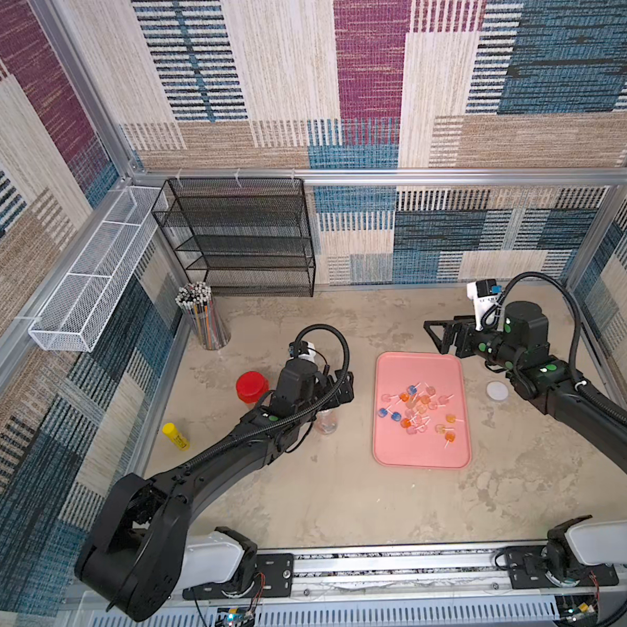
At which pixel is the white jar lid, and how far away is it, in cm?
(495, 390), 99.8 cm
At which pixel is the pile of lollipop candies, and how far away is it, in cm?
(417, 408), 96.8 cm
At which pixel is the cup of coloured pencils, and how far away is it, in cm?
(197, 298), 95.9 cm
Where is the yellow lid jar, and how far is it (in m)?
(170, 429), 0.846 m
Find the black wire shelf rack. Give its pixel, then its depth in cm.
(238, 236), 112.5 cm
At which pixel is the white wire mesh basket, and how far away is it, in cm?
(126, 225), 89.2 cm
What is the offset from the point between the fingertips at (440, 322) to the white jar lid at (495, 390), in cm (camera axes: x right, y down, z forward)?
17.2, 17.1, 17.5
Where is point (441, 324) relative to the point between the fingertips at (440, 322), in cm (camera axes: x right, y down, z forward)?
-1.3, 0.5, -8.2
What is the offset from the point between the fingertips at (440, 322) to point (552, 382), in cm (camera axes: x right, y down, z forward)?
12.7, 9.2, -22.5
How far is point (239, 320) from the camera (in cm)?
116.6
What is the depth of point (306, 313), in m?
1.178
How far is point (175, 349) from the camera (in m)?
1.159
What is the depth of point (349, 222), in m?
1.105
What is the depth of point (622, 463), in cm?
49.9
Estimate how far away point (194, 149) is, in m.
0.917
